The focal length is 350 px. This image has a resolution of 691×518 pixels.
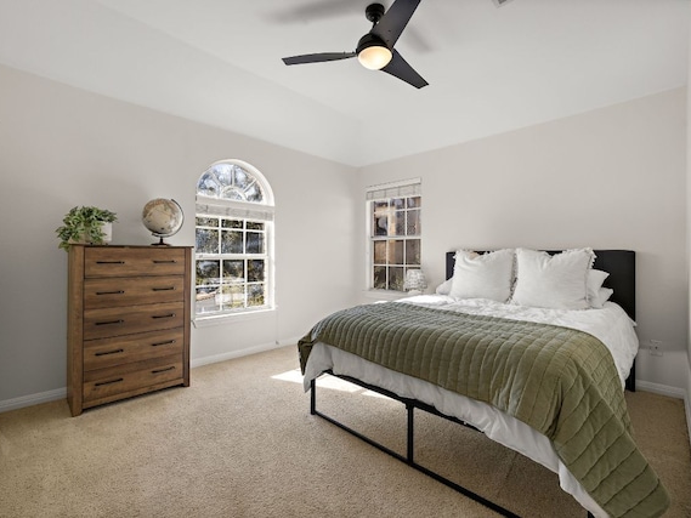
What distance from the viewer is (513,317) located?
2431mm

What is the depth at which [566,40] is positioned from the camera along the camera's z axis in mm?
2721

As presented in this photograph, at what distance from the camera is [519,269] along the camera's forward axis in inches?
127

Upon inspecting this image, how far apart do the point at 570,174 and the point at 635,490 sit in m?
2.93

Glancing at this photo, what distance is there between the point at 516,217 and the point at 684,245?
1.32m

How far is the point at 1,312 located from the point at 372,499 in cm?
292

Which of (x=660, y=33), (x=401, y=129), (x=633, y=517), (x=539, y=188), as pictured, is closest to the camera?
(x=633, y=517)

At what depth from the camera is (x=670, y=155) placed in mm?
2913

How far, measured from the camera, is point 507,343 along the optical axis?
5.52ft

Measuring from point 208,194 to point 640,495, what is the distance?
12.9 feet

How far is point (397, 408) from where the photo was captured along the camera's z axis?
8.60 feet

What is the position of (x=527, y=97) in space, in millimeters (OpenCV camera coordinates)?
(1767, -1567, 3394)

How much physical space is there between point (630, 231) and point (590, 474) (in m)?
2.62

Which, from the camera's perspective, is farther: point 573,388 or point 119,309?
point 119,309

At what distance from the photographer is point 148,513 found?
5.13ft

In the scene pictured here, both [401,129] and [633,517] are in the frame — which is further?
[401,129]

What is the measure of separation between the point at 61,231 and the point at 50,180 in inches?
19.7

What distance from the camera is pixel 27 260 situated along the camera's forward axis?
2.64 metres

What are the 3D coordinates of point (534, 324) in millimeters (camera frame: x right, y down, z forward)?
(1138, 395, 2102)

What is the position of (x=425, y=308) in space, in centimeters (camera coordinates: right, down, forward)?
(62, 38, 269)

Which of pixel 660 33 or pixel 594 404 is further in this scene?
pixel 660 33

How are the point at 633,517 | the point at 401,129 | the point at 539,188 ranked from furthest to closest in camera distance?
1. the point at 401,129
2. the point at 539,188
3. the point at 633,517

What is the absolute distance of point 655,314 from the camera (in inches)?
118
